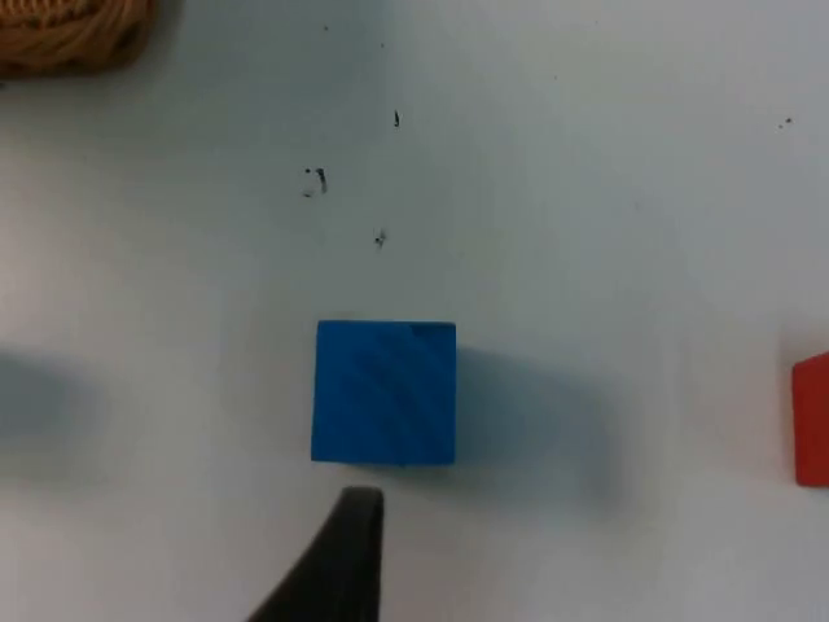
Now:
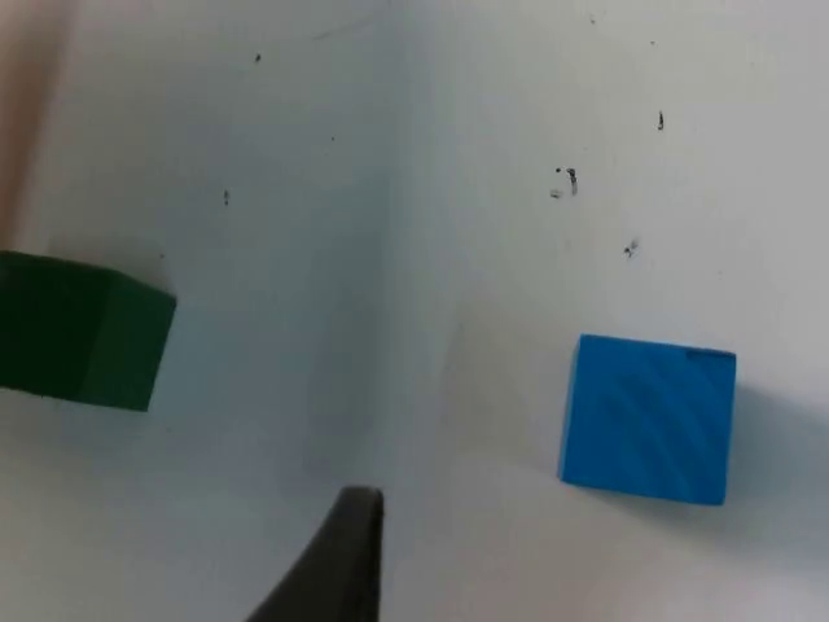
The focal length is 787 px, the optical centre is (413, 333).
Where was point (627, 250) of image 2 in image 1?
[377, 240]
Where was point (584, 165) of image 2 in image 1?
[331, 165]
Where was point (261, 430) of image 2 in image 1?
[30, 454]
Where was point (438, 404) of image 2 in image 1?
[209, 406]
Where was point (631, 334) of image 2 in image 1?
[386, 318]
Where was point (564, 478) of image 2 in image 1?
[313, 457]
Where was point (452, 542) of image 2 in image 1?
[233, 537]
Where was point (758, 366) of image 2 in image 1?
[499, 334]
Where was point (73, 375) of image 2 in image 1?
out of view
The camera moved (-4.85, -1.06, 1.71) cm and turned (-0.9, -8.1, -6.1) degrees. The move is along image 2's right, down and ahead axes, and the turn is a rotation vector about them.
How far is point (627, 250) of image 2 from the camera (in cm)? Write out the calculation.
In image 1: (377, 240)
Lens distortion: small
Corrected for the turn = (377, 240) rotated by (0.9, 8.1, 6.1) degrees = (499, 230)
Shift in x = 499 − 627 = -128 px
Pixels from centre = 499 − 413 = 86 px
Depth = (focal length × move right − pixels from centre × move ahead) / shift = (787 × (-4.85) − 86 × 1.71) / (-128) = (-3816.95 − 147.06) / (-128) = -3964.01 / (-128) = 31.0 cm
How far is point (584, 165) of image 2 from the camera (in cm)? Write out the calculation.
In image 1: (331, 165)
Lens distortion: small
Corrected for the turn = (331, 165) rotated by (0.9, 8.1, 6.1) degrees = (461, 151)
Shift in x = 461 − 584 = -123 px
Pixels from centre = 461 − 413 = 48 px
Depth = (focal length × move right − pixels from centre × move ahead) / shift = (787 × (-4.85) − 48 × 1.71) / (-123) = (-3816.95 − 82.08) / (-123) = -3899.03 / (-123) = 31.7 cm
